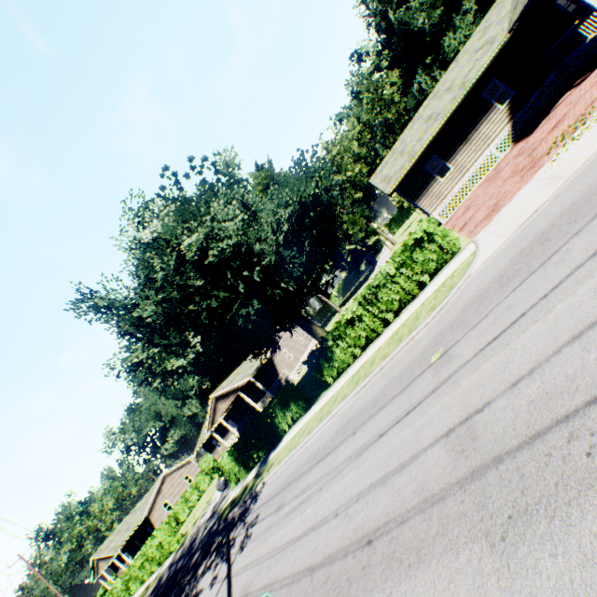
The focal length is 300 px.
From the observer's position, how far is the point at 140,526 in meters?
45.2

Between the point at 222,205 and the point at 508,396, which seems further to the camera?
the point at 222,205

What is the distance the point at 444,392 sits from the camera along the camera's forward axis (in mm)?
6555

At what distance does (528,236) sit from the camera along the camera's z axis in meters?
8.14

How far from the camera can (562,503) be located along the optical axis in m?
3.15

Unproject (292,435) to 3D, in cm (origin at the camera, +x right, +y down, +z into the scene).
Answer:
(-34, 762, 1664)

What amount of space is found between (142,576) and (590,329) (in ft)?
144

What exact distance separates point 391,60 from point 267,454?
221ft

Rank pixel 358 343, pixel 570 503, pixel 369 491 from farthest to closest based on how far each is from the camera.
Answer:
1. pixel 358 343
2. pixel 369 491
3. pixel 570 503

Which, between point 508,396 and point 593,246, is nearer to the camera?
point 508,396

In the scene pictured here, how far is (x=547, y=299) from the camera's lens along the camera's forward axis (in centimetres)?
564

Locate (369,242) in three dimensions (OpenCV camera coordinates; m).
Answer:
(10.64, -8.41, 44.50)

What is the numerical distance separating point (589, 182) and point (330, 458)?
33.9ft

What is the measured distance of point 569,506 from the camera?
3084 millimetres

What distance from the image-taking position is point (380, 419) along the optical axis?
8.47 m

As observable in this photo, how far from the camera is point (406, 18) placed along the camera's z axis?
148 feet

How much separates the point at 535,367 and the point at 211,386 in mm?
59246

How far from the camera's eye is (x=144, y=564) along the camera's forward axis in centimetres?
2884

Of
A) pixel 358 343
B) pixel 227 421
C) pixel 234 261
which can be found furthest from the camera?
pixel 227 421

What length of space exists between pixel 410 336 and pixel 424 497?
6413mm

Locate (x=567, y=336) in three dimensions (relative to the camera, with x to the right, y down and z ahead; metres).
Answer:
(4.17, 0.59, 4.62)

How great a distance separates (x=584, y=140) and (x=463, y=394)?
30.5 ft

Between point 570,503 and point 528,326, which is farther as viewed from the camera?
point 528,326
